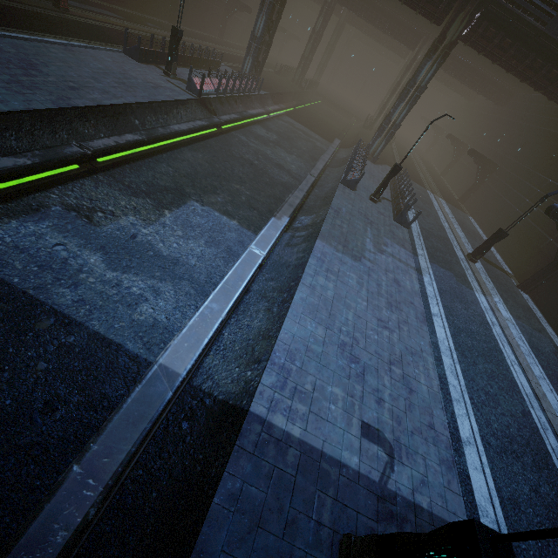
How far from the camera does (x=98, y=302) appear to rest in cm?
658

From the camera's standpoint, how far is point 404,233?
16297mm

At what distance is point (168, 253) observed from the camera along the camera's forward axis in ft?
28.3

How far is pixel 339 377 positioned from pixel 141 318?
197 inches

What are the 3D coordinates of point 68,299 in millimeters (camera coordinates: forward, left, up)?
(6320, 4770, -464)

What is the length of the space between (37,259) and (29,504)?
16.5 ft

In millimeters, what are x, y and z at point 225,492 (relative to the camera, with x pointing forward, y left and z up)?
(4238, 815, -3238)

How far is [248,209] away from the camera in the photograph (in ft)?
41.2

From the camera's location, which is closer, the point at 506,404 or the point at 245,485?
the point at 245,485

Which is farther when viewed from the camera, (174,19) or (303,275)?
(174,19)

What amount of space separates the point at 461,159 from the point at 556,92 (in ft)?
67.2

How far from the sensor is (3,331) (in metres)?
5.36

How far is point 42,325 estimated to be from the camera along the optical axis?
5723mm

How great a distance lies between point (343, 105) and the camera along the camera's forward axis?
51625 millimetres

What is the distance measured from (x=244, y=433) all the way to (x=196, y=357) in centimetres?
185

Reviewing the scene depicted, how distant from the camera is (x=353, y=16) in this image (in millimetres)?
46375

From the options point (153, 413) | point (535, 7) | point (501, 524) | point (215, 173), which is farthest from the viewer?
point (535, 7)

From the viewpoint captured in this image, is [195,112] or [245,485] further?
[195,112]

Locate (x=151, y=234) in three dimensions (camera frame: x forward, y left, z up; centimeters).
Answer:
(884, 405, 140)

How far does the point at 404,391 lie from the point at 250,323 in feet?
14.7

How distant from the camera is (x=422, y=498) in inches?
218

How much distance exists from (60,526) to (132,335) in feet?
11.3

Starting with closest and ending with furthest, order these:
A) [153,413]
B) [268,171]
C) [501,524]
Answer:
[153,413]
[501,524]
[268,171]
